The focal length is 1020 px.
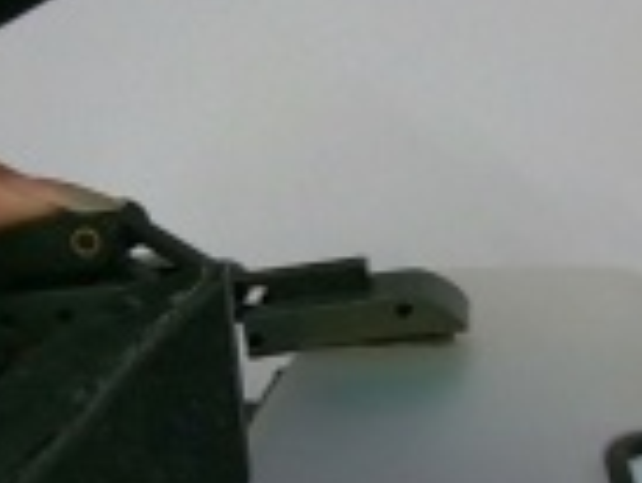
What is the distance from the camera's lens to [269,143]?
395 millimetres

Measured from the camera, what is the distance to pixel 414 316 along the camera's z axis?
0.628 ft

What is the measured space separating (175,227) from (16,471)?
1.050ft

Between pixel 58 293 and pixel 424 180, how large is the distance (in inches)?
7.19

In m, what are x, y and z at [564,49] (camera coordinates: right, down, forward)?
(0.089, -0.071, 0.366)

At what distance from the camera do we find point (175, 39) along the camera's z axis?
450 mm

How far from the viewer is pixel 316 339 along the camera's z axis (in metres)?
0.20

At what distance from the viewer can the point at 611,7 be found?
1.213 feet

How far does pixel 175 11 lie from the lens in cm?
46.2

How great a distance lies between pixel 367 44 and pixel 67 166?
0.12 meters

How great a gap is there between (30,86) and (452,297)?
315 millimetres

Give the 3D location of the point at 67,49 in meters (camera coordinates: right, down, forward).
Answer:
(-0.102, -0.081, 0.471)

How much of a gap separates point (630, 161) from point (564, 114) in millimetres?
34

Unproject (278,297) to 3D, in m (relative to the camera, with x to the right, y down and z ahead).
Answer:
(-0.007, 0.011, 0.199)

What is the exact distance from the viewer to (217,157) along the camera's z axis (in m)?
0.40

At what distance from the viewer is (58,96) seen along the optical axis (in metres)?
0.46

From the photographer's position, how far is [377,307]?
192mm
